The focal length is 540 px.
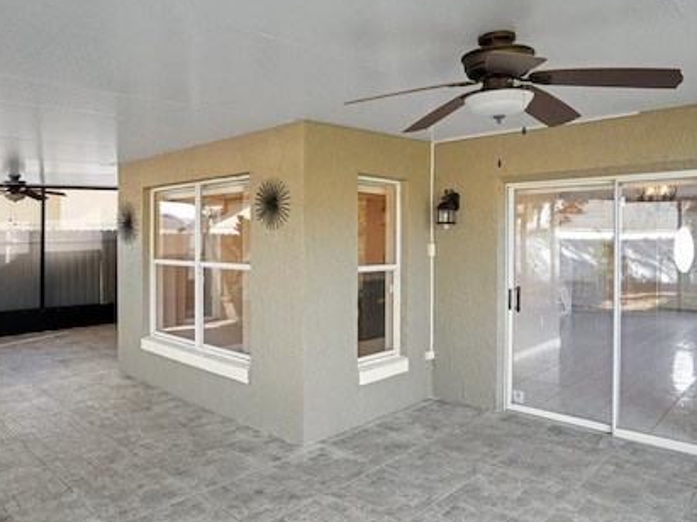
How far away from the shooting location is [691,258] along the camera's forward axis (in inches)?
165

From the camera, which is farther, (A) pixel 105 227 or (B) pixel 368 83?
(A) pixel 105 227

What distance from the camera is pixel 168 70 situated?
2875 millimetres

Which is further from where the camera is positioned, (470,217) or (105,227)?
(105,227)

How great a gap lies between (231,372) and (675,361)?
143 inches

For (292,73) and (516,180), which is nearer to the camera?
(292,73)

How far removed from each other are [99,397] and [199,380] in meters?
1.19

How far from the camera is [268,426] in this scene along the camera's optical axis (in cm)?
450

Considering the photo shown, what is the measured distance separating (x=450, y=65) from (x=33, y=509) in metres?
3.54

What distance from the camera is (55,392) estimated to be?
5711 millimetres

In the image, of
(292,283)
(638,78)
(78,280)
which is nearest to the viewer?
(638,78)

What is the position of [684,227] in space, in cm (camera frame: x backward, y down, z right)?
(-419, -26, 254)

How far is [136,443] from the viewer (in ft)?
14.1

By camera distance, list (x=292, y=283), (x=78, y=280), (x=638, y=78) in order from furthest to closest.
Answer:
1. (x=78, y=280)
2. (x=292, y=283)
3. (x=638, y=78)

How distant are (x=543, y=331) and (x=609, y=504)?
6.32ft

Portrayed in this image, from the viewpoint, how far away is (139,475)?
373 cm

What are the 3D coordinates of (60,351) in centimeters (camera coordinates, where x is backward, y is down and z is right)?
(-775, 130, -417)

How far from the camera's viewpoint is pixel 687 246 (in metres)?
4.18

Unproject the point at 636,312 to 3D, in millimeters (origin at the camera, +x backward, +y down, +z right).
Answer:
(-4427, 404, 2295)

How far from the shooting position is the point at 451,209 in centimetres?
504

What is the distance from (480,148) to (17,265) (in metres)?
8.31

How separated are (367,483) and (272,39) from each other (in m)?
2.76

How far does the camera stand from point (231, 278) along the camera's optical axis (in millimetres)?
5131
